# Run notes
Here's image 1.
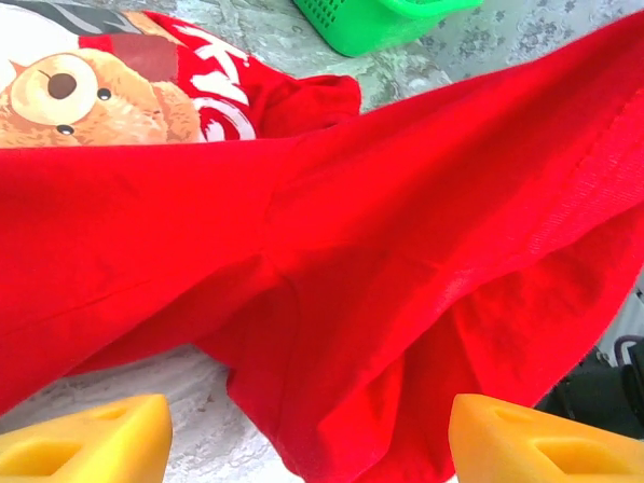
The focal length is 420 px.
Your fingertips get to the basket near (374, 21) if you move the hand 2.6 inches to the right, 4.2 inches up and 16.8 inches forward.
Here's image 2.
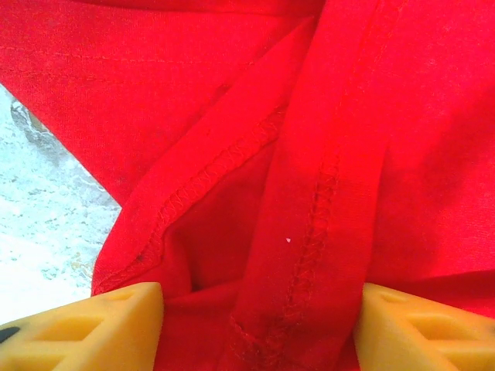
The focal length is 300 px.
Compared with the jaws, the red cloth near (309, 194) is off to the right.
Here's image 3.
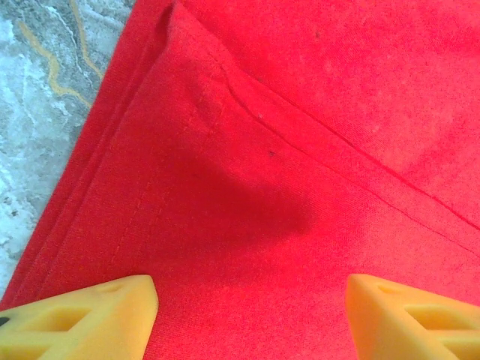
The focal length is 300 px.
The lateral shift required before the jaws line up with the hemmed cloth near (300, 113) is 0.8 inches to the right.
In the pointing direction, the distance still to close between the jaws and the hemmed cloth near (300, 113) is 1.8 inches.
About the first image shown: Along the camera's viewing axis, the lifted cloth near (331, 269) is 5.8 inches out.
